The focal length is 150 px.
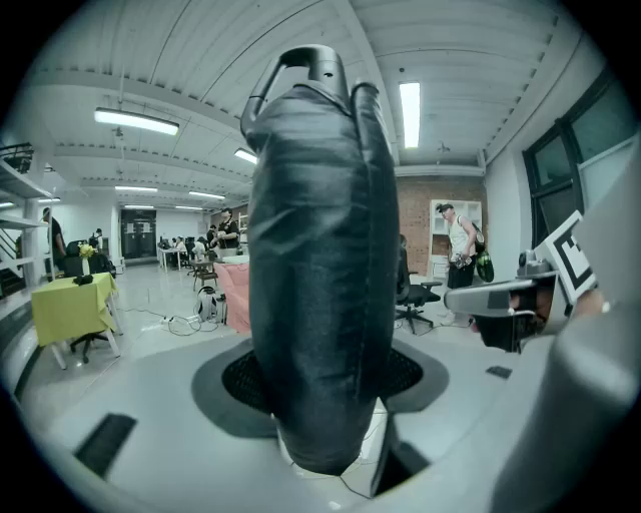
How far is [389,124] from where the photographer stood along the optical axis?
1.605 metres

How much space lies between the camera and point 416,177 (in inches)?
105.36

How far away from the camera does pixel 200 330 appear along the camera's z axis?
1.355 metres

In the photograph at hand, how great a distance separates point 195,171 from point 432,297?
5170mm

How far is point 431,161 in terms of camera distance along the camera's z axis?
240.1cm

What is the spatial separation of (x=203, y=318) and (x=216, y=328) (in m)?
0.293

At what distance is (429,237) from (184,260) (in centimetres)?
657.2

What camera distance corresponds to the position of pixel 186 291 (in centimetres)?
230.8

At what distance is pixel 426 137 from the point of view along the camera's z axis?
1.732 m

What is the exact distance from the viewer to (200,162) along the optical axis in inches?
99.21

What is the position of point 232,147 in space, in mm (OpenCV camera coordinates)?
(-1677, -2021, 2255)

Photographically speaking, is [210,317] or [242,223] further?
[242,223]

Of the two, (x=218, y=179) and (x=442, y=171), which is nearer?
(x=442, y=171)

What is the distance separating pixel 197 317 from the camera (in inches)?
60.99

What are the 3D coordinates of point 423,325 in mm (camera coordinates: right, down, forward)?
(1261, 880, 1574)

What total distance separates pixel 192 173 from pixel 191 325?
12.022 ft
